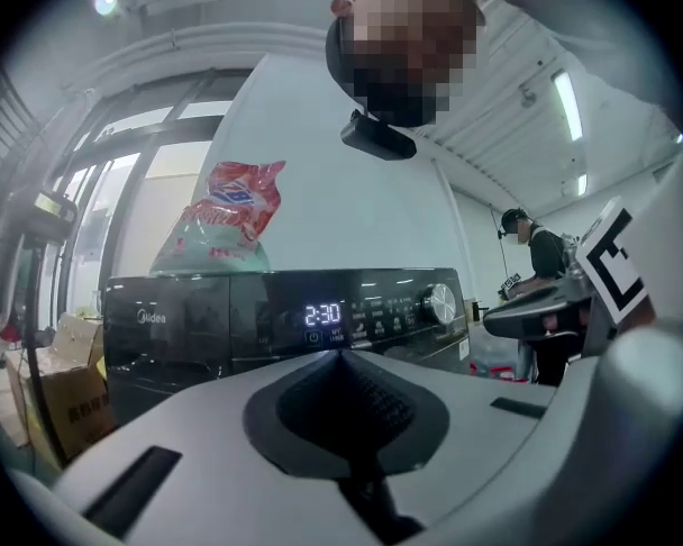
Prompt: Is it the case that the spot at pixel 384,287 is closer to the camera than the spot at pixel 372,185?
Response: Yep.

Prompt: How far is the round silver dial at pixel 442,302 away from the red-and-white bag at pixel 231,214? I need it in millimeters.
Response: About 356 mm.

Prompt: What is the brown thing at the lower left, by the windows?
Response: It is a cardboard box.

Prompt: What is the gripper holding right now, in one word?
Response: Nothing

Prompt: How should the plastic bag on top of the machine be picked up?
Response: Grip it gently but securely by the gathered upper part and lift it slowly, so the soft plastic doesn't tear or spill.

